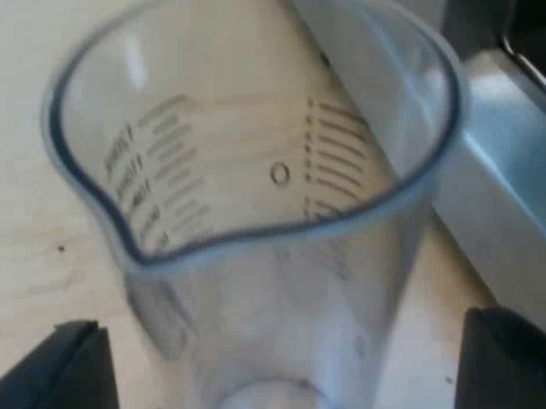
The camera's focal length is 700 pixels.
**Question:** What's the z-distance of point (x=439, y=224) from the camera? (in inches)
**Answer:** 8.6 in

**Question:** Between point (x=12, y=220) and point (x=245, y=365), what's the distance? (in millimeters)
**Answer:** 94 mm

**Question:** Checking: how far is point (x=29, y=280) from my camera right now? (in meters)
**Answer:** 0.210 m

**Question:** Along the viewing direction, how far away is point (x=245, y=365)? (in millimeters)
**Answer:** 186 mm

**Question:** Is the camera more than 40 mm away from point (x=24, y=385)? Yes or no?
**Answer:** yes

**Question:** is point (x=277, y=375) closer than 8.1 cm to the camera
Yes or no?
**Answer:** no

